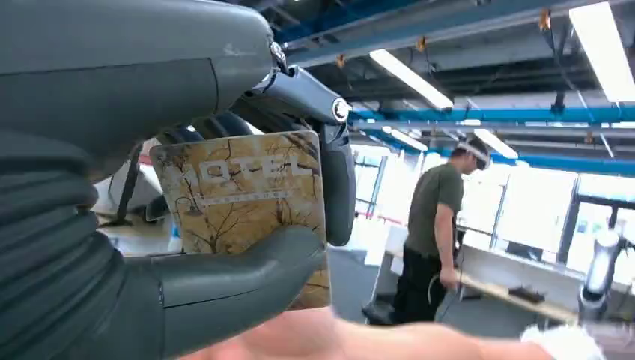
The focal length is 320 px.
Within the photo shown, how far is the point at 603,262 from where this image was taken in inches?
56.65
